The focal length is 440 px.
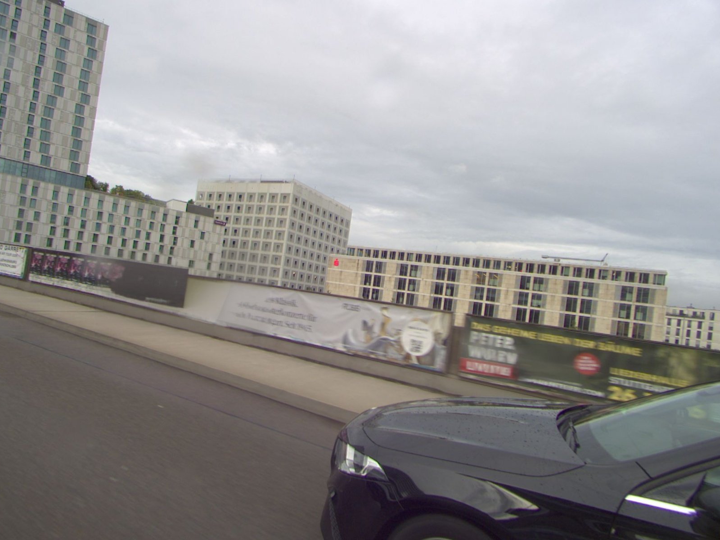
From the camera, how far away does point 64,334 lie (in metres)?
7.56

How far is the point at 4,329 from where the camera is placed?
7.00 metres

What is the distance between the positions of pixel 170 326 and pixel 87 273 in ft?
10.7

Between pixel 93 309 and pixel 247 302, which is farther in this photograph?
pixel 93 309

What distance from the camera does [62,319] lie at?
8068 mm

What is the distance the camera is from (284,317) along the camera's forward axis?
26.1ft

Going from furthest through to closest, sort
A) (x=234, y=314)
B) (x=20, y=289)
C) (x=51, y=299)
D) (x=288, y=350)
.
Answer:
(x=20, y=289) → (x=51, y=299) → (x=234, y=314) → (x=288, y=350)

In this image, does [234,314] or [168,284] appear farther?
[168,284]

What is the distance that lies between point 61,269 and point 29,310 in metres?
2.75

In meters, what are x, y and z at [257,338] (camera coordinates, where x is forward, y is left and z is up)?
(8.17, 2.01, -1.23)

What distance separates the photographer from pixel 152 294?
31.2ft

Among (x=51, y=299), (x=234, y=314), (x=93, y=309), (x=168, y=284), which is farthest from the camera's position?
(x=51, y=299)

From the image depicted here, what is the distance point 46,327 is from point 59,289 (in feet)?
12.7

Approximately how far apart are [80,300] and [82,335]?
12.5ft

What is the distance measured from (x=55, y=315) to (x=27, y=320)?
490 mm

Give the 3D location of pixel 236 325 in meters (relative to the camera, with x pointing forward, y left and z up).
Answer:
(8.49, 2.50, -1.03)

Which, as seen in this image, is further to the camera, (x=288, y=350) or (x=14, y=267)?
(x=14, y=267)

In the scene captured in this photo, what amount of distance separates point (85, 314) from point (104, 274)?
4.51ft

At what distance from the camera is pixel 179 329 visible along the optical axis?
9003 millimetres

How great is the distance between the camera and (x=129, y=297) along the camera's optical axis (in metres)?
9.83

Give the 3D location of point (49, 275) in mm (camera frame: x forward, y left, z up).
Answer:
(11275, 8360, -124)

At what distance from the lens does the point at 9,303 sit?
9.11m

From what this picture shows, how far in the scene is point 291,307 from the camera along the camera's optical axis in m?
7.92
